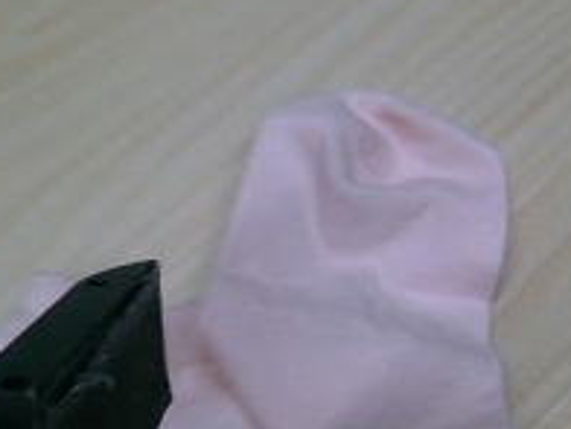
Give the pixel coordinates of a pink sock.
column 371, row 342
